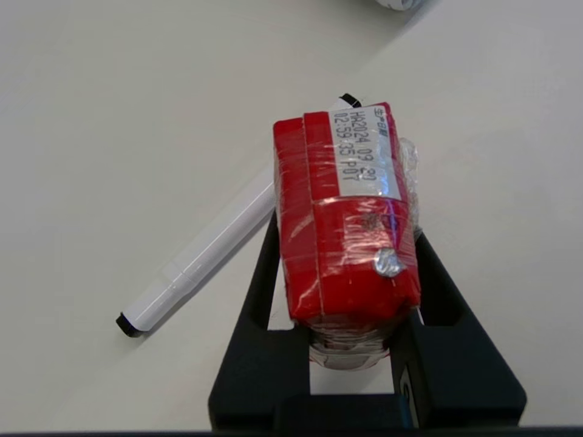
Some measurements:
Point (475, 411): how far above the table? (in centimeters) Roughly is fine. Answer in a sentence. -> Measured up from the table, point (475, 411) is at 10 cm.
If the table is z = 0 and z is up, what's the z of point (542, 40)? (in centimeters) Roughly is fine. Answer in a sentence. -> Point (542, 40) is 0 cm above the table.
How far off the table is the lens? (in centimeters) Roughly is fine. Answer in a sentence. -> The lens's height over the table is 17 cm.
